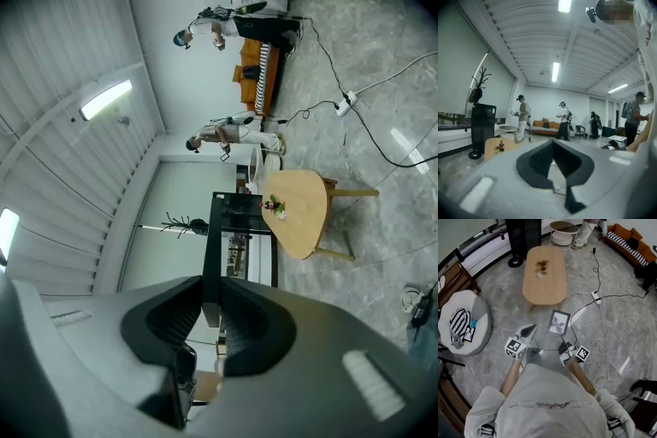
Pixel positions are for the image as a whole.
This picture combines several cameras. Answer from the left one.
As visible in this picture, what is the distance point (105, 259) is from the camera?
1.729 meters

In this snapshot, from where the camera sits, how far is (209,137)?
5.957 ft

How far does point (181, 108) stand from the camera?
2521 mm

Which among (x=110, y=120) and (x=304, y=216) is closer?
(x=304, y=216)

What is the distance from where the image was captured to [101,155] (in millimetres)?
1515

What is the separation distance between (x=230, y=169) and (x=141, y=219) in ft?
7.245

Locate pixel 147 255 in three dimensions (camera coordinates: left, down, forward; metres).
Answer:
(1.294, 0.671, 2.118)

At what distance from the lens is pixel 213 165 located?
2.884 m

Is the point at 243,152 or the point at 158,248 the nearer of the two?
the point at 158,248

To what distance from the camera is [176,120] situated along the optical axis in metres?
2.827

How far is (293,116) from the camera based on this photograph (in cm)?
137.3

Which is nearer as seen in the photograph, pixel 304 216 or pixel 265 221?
pixel 304 216

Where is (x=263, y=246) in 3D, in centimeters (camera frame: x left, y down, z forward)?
(-69.2, 42.4, 196.0)

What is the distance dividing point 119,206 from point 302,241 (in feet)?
9.410

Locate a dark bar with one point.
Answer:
(210,249)

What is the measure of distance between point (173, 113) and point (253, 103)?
2009 millimetres

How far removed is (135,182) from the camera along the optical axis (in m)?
2.379

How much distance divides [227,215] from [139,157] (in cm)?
258.3
